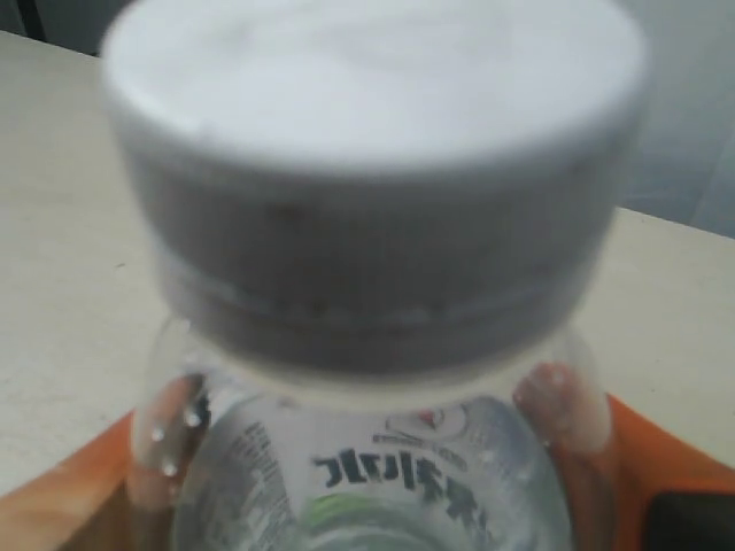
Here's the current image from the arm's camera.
(1) Find the distance between the spot at (696, 370) and the camera. Answer in meters.
Solution: 0.317 metres.
(2) depth check: the spot at (62, 394) vs the spot at (33, 75), which is farther
Solution: The spot at (33, 75).
(3) What's farther from the viewpoint: the spot at (598, 380) or the spot at (716, 199)?
Solution: The spot at (716, 199).
(4) For this image, determine the depth of the spot at (686, 84). Answer in meters.
Solution: 0.413 metres.
(5) I'm wondering how far the spot at (33, 75) is from the spot at (598, 380). Answer in meters.
Solution: 0.612 metres.
(6) Determine the distance from the spot at (62, 394) to the spot at (716, 199). Answer in meters.
Solution: 0.471 metres.
(7) What is the true 3D distance from the spot at (696, 370) to the spot at (726, 204) in meters?
Solution: 0.191 metres.
